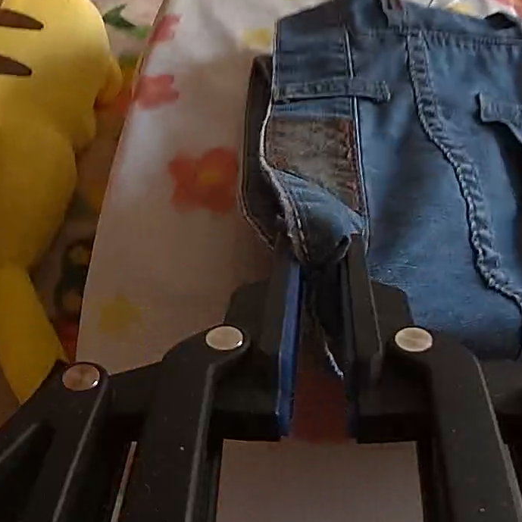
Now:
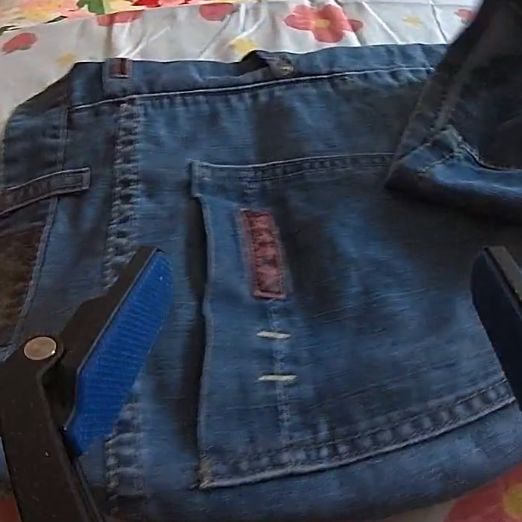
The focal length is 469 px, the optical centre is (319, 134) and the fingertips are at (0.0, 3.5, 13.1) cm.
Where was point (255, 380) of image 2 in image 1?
out of view
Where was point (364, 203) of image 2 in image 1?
out of view
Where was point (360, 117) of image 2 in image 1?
out of view
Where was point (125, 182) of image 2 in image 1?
[426, 101]
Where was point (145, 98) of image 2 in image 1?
[425, 34]
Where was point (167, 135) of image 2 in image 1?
[448, 70]
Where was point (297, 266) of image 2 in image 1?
out of view
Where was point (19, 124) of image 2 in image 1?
[287, 39]
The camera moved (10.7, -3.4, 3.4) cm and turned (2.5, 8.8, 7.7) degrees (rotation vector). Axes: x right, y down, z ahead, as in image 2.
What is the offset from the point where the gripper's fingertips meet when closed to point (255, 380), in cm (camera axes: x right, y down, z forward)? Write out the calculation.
In image 1: out of view, so can't triangulate
Depth ≈ 14.6 cm
Right of the camera ≈ -2.2 cm
Down from the camera ≈ 8.6 cm
From the fingertips = (right, down, depth) − fingertips = (-2.2, 8.6, 14.6) − (0.0, 3.5, 13.1) = (-2.2, 5.1, 1.5) cm
Between the fingers? no
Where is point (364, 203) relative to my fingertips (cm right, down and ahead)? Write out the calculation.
In image 1: out of view, so can't triangulate
Depth ≈ 22.1 cm
Right of the camera = (x − centre x) × depth ÷ focal length = (364 − 319) × 22.1 ÷ 469 = 2.1 cm
Down from the camera = (y − centre y) × depth ÷ focal length = (203 − 134) × 22.1 ÷ 469 = 3.3 cm
From the fingertips = (right, down, depth) − fingertips = (2.1, 3.3, 22.1) − (0.0, 3.5, 13.1) = (2.1, -0.2, 9.0) cm
Between the fingers? no
